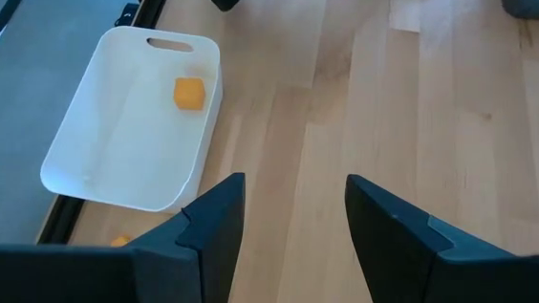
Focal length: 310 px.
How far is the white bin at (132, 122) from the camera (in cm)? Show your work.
Real size ≈ 21.3 cm
Opposite edges: (112, 203), (158, 31)
Apparent size = √((158 − 112)² + (203 − 31)²) = 178 px
Depth = focal length × real size / apparent size = 310 × 21.3 / 178 = 37.1 cm
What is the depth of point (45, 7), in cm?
164.0
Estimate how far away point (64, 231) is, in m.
0.348
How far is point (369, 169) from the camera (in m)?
0.379
